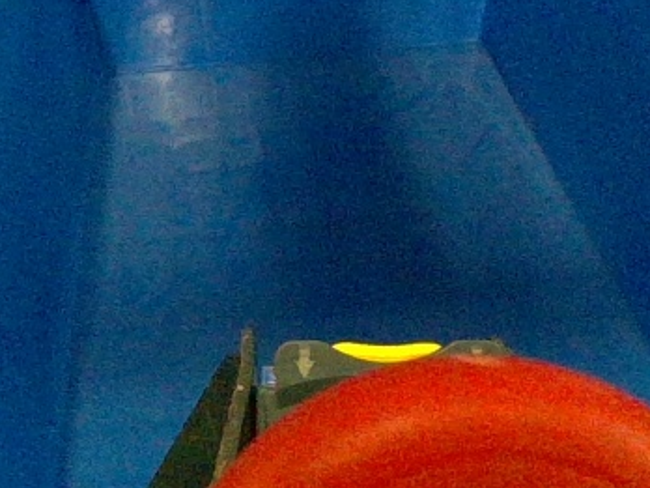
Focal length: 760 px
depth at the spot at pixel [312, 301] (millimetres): 443
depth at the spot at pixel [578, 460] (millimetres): 66
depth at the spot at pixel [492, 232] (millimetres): 481
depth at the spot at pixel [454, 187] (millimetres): 508
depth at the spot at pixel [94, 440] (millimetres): 381
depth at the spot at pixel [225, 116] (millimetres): 559
